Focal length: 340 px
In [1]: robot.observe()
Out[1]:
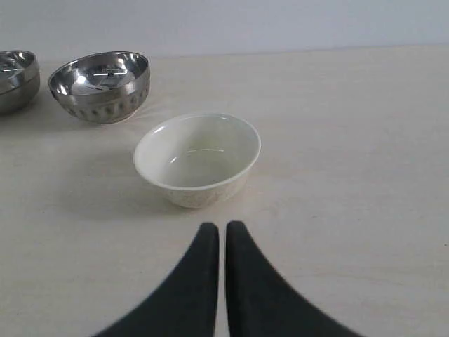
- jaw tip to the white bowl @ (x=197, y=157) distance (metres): 0.294
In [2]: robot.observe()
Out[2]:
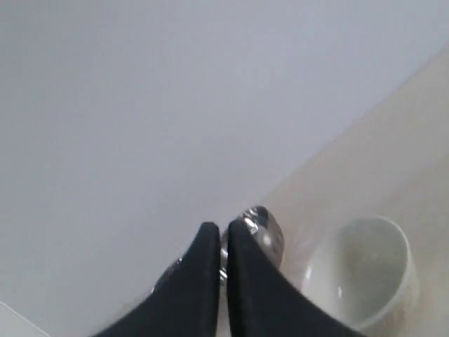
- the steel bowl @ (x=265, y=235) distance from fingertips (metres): 0.407
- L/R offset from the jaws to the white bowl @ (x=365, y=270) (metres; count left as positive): -0.169
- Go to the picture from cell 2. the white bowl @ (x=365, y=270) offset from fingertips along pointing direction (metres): 0.231
